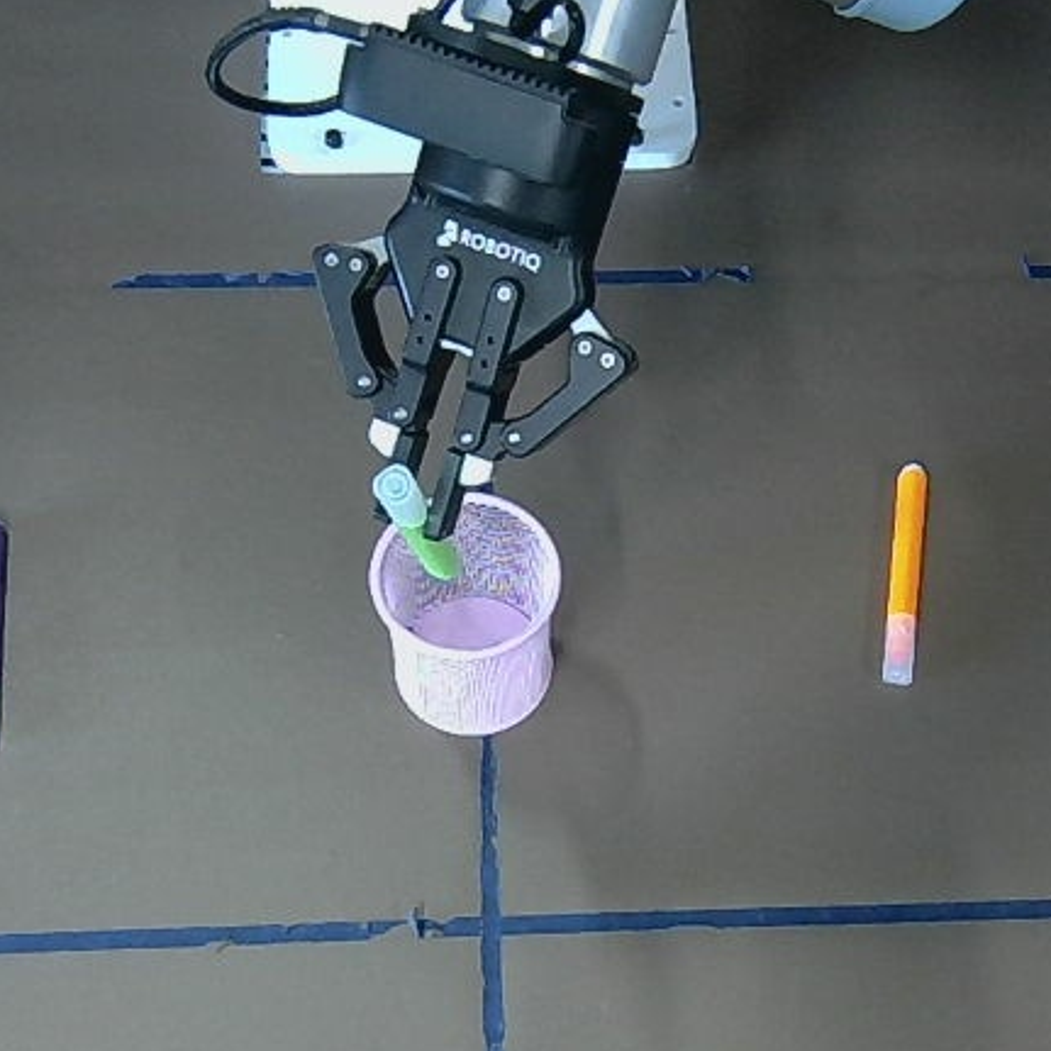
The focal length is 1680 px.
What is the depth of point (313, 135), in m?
1.011
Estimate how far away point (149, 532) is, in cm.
91.7
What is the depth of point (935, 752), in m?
0.887
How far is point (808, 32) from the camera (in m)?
1.079
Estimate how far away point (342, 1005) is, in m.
0.813
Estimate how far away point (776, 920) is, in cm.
84.1
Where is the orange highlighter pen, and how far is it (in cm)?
(903, 596), 91.6 cm
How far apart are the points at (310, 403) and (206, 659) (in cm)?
16.9
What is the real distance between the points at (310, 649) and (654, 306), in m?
0.299
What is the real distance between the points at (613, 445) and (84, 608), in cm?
30.3
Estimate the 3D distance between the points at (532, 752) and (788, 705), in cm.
13.8
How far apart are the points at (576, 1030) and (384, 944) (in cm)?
10.3
